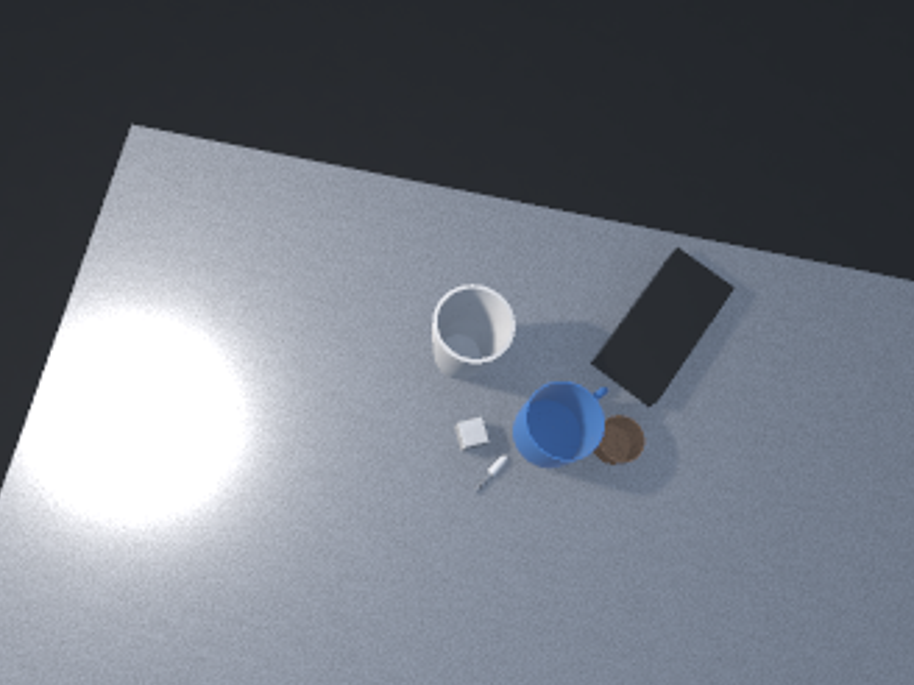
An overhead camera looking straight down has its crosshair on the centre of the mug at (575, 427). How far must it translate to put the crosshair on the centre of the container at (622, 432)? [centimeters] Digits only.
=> 8.4
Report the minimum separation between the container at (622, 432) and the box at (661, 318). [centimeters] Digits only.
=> 4.3
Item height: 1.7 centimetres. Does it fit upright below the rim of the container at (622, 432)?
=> Yes.
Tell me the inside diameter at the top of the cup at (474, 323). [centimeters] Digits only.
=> 8.6
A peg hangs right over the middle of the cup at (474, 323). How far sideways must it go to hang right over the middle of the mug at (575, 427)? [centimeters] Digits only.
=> 15.2
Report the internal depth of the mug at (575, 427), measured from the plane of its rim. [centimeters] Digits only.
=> 8.1
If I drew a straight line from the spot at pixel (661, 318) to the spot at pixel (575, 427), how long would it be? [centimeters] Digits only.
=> 18.8
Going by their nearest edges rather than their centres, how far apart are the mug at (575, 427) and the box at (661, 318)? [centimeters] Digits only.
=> 3.7
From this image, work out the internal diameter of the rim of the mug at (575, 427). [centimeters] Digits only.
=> 9.2
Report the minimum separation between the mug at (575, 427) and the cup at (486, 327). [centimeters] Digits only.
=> 6.0
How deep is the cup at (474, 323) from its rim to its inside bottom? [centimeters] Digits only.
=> 12.8
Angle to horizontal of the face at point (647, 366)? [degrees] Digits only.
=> 0
